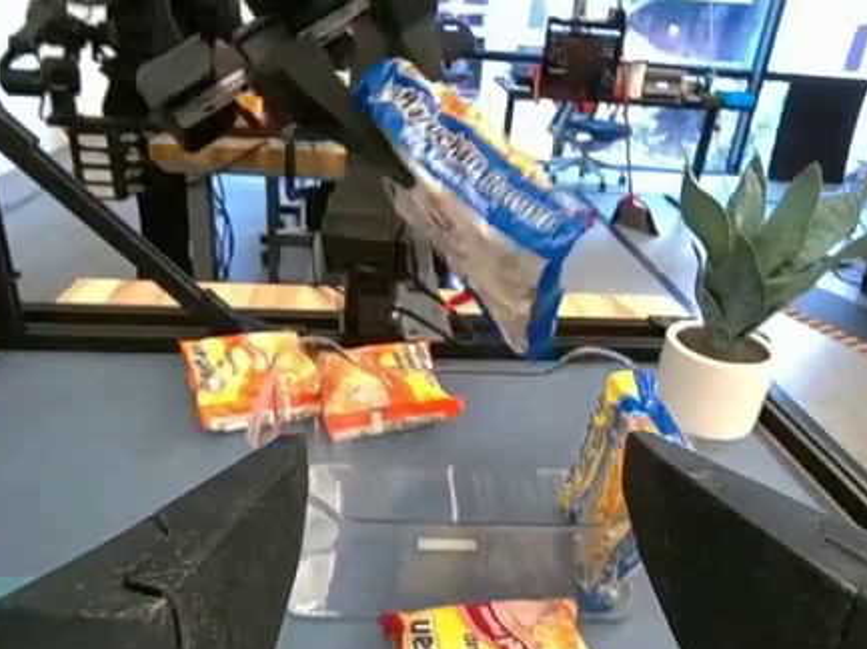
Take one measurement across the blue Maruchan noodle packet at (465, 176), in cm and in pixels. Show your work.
Physical size ≈ 12.5 cm
Opposite edges: (373, 67), (562, 292)
Size in the image = √((562 - 373)² + (292 - 67)²) = 294 px
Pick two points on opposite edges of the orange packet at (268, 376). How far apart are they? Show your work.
Physical size ≈ 10.5 cm
Opposite edges: (190, 388), (317, 369)
Size in the image = √((317 - 190)² + (388 - 369)²) = 128 px
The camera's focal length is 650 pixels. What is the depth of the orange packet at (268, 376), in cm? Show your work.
Depth = focal length × physical size / size in the image = 650 × 10.5 / 128 = 53.3 cm
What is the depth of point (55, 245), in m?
2.66
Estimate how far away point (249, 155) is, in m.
1.59
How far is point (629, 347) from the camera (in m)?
0.70
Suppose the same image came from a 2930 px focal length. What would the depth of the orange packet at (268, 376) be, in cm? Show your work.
Depth = focal length × physical size / size in the image = 2930 × 10.5 / 128 = 240.4 cm
